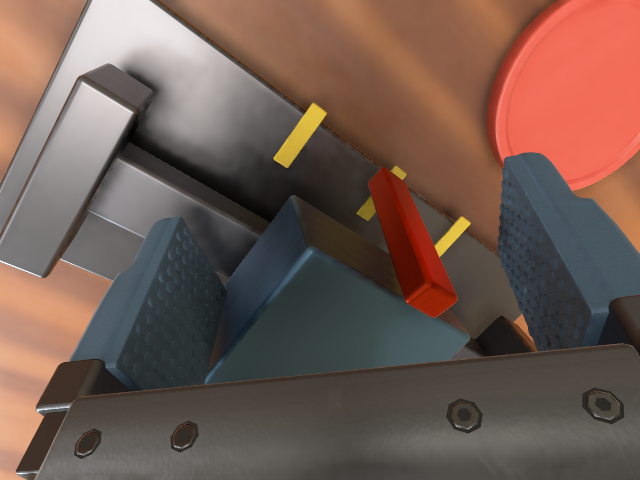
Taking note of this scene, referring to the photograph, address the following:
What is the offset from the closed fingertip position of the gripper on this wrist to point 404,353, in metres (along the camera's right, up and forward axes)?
(0.022, -0.042, 0.013)

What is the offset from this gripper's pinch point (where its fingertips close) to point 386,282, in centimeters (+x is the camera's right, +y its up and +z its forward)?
(1.4, -1.6, 0.3)

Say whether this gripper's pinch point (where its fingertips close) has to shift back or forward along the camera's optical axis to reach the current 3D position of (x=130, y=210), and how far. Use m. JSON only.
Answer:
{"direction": "forward", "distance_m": 0.020}

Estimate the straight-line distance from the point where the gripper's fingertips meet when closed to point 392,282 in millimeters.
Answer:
25

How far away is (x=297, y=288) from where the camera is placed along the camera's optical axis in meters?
0.122

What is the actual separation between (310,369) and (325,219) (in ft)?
0.172

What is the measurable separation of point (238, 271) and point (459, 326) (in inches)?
3.32

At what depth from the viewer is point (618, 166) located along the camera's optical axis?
227 mm

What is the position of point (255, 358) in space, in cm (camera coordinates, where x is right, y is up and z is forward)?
(-2.1, -3.8, 13.2)

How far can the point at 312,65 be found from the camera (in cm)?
18.2

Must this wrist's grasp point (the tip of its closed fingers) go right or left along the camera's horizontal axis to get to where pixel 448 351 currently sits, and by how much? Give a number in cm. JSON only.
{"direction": "right", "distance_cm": 3.9}

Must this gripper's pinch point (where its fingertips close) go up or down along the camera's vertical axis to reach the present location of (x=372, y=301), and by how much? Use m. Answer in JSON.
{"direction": "down", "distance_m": 0.021}

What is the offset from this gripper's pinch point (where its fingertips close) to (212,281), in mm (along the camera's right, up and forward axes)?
(-45, -16, 10)

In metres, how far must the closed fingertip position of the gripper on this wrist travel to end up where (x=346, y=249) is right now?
0.006

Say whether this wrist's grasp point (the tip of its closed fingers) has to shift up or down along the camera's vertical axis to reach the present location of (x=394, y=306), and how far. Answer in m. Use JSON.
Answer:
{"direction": "down", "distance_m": 0.023}

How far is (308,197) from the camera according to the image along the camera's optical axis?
0.196 meters

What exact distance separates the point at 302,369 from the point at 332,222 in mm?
53

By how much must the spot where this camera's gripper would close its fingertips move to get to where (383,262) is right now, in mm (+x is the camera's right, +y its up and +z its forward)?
(16, -10, 21)

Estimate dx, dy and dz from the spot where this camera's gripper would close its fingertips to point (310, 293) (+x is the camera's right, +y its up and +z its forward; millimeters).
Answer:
(-11, -18, -8)

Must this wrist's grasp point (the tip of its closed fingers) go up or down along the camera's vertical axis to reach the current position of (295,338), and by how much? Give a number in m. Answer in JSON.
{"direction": "down", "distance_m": 0.033}
